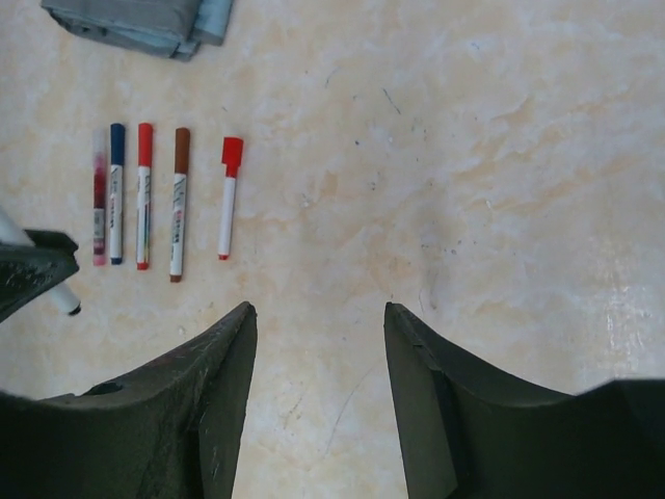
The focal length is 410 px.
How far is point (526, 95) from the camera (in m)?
0.264
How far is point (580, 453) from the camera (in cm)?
4.0
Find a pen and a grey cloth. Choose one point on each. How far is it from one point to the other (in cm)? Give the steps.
Pen: pixel (181, 134), depth ~ 36.7 cm
Grey cloth: pixel (162, 28), depth ~ 34.7 cm
Difference in the image plane ~ 8.7 cm
Depth difference = 36.7 - 34.7 = 2.0 cm
Straight-line distance = sqrt(difference in the image plane**2 + depth difference**2) = sqrt(8.7**2 + 2.0**2) = 8.9 cm
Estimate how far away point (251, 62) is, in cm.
34.9
